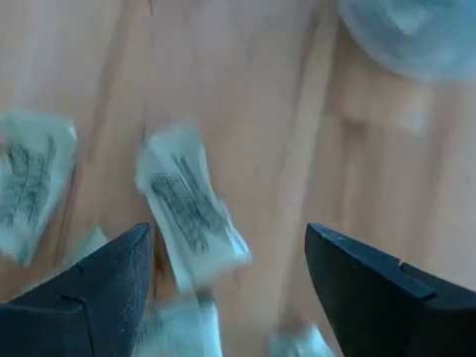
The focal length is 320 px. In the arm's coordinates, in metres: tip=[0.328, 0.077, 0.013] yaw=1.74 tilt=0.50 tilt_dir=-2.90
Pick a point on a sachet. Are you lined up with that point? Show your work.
Sachet: at (189, 205)
Going straight down, the gripper lands at: (230, 234)
Offset right in the picture ≈ -0.016 m
Offset up in the picture ≈ 0.011 m
Picture right, in the arm's axes = (cos(yaw), sin(yaw)) = (cos(1.74), sin(1.74)) = (-0.168, 0.986)
Picture up, in the arm's axes = (-sin(yaw), cos(yaw)) = (-0.986, -0.168)
Move = offset right · picture right + offset up · picture up = -0.016 · (-0.168, 0.986) + 0.011 · (-0.986, -0.168) = (-0.008, -0.018) m
Target = tip + move = (0.328, 0.077) + (-0.008, -0.018) = (0.320, 0.059) m
Length of the move = √((-0.008)² + (-0.018)²) = 0.01970 m
Lined up (within 0.02 m)? 0.01970 < 0.02, so yes
